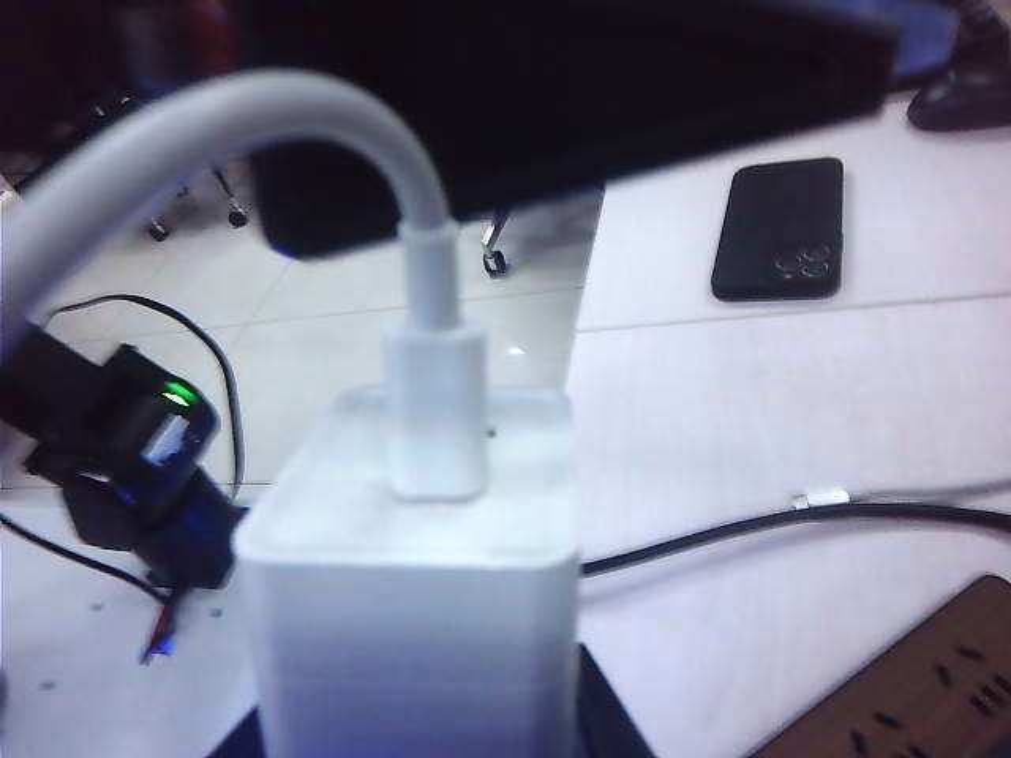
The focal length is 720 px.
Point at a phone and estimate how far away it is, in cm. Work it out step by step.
Position in the image: (777, 229)
Edge pixels: (721, 230), (842, 230)
Apparent size = 842 − 721 = 121 px
Real size ≈ 8.6 cm
Distance = focal length × real size / apparent size = 720 × 8.6 / 121 = 51.2 cm
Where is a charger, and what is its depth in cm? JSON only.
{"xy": [408, 586], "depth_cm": 6.7}
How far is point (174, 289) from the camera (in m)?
2.565
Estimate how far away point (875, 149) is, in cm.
59.6
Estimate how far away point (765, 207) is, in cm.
56.5
